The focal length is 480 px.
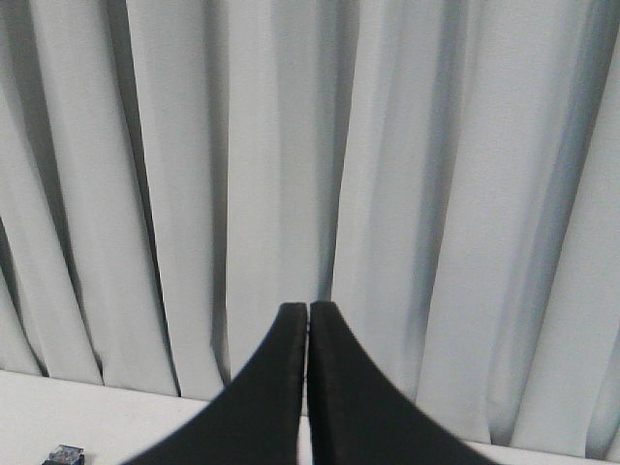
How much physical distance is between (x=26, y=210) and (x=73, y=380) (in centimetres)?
28.8

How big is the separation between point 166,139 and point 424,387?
42.8 centimetres

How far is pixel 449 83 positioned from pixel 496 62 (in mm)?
56

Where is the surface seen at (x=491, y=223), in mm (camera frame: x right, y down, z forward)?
(188, 2, 488)

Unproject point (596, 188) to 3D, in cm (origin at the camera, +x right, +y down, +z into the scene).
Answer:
(27.7, -3.1, 46.1)

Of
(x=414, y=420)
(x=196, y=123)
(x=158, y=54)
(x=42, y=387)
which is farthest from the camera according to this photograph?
(x=42, y=387)

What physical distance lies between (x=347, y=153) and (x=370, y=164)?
0.092 ft

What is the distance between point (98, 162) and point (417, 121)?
13.94 inches

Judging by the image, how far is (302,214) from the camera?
0.53 meters

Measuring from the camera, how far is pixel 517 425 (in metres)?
0.61

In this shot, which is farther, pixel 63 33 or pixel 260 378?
pixel 63 33

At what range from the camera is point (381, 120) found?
468 mm

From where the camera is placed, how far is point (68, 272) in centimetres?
63.8

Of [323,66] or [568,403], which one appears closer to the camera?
[323,66]

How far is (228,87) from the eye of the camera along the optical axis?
510 millimetres

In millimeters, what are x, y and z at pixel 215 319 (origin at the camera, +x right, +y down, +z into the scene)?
(-119, 127, 621)

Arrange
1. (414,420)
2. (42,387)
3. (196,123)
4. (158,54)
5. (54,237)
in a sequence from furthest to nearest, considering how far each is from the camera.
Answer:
(42,387)
(54,237)
(196,123)
(158,54)
(414,420)

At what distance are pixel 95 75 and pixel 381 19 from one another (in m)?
0.30

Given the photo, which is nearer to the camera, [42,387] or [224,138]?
[224,138]

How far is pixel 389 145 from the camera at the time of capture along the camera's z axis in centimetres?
48.9

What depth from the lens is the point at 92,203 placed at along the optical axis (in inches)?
22.25

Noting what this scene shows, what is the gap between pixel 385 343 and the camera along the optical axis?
0.59m

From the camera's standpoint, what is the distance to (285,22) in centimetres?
44.6
